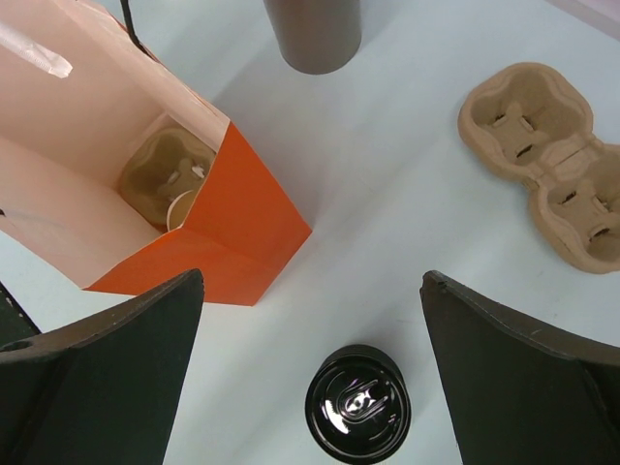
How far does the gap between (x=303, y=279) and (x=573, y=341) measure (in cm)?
35.0

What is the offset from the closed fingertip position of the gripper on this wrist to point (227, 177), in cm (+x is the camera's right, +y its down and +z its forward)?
(-4.3, -4.6, 4.2)

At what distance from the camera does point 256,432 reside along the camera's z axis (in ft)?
1.309

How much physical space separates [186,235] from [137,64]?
0.601ft

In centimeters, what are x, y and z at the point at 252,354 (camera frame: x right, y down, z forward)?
(-6.8, 13.1, 41.5)

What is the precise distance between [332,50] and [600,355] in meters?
0.437

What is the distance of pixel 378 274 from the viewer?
0.412m

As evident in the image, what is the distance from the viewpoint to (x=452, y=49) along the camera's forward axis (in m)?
0.451

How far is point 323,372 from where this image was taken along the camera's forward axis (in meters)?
0.334

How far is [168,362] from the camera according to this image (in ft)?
0.376

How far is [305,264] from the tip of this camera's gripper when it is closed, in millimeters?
277

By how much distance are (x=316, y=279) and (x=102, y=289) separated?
0.262 meters

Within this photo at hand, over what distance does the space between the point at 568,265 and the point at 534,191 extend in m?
0.097

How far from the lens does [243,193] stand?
217mm

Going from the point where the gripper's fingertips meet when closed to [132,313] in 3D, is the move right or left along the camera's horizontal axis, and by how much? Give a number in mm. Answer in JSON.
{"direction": "left", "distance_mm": 46}

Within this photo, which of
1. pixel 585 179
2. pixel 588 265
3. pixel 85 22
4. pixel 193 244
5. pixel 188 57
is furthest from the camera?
pixel 188 57

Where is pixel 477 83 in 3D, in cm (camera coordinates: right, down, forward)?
(19.0, -17.6, 43.8)

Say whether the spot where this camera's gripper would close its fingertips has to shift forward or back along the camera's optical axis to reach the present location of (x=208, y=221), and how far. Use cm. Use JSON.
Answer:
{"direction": "forward", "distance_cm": 4.3}

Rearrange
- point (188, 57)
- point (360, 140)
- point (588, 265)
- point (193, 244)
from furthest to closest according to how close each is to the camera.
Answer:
point (188, 57)
point (360, 140)
point (588, 265)
point (193, 244)

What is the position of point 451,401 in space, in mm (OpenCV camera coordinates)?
(43, 52, 117)

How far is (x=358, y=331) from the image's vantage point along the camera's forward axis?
1.324 feet

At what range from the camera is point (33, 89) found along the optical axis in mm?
306

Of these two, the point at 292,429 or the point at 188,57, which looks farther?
the point at 188,57

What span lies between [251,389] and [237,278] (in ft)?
0.552

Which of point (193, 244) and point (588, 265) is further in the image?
point (588, 265)

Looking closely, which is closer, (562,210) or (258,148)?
(562,210)

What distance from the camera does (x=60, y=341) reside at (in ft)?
0.259
